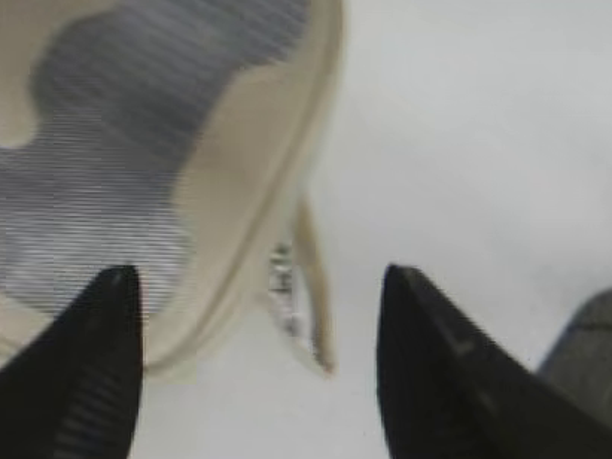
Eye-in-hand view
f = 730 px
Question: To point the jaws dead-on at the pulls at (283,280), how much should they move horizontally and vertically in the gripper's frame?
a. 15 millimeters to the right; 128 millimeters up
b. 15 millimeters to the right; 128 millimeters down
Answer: b. 15 millimeters to the right; 128 millimeters down

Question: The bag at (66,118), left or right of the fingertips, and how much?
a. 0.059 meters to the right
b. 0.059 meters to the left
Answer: b. 0.059 meters to the left

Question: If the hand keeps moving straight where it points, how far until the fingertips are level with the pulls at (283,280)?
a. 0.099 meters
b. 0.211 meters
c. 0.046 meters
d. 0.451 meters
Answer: b. 0.211 meters

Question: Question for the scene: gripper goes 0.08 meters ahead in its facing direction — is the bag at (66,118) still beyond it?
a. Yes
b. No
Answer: a. Yes

